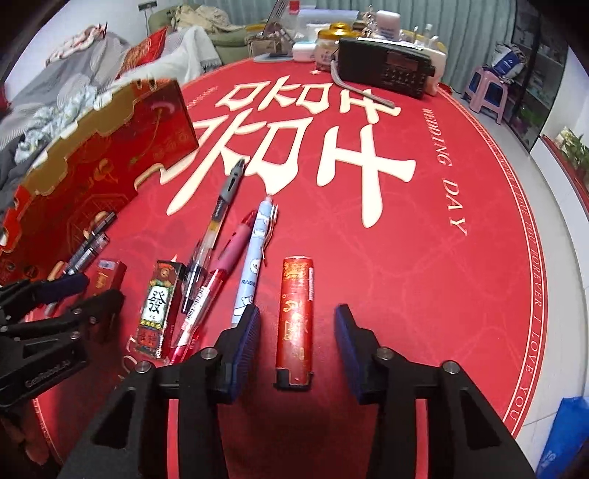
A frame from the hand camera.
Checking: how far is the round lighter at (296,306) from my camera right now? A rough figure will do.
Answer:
12cm
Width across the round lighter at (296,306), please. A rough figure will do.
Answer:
2cm
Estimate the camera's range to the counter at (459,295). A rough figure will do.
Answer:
13cm
